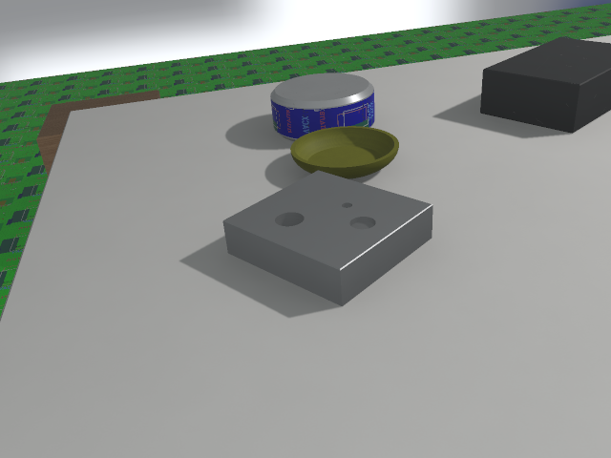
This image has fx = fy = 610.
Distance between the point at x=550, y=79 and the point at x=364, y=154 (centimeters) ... 15.3
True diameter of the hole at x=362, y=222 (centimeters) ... 1.4
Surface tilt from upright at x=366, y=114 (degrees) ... 0
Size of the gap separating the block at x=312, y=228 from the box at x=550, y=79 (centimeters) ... 19.1
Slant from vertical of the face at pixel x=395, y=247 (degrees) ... 0
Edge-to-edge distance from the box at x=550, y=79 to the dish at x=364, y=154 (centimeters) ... 11.0
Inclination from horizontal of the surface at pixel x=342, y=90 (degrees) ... 0
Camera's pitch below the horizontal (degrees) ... 29
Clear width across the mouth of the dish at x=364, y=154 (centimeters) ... 7.1
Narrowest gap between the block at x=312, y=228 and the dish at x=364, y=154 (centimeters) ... 1.7
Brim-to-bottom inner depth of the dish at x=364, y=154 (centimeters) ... 1.2
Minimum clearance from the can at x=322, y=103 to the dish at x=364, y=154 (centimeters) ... 0.4
